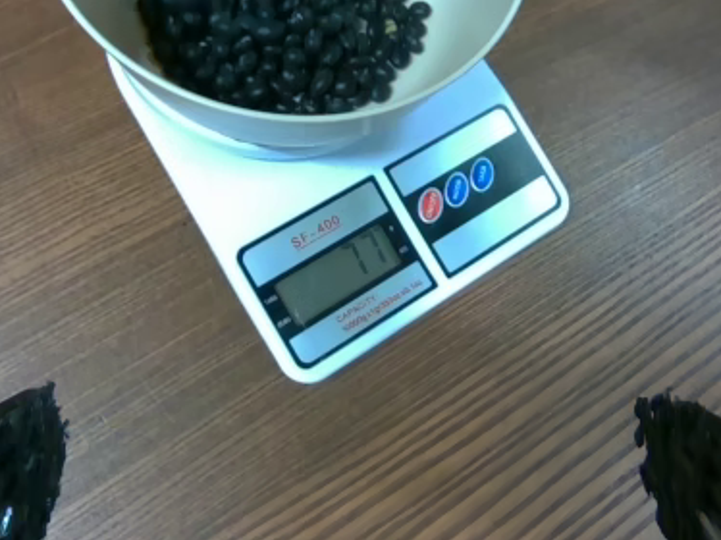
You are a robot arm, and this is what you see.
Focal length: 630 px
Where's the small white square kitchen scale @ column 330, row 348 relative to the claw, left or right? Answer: Left
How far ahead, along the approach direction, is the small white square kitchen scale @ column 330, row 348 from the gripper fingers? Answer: About 0.132 meters
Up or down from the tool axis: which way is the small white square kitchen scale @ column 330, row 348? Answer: Down
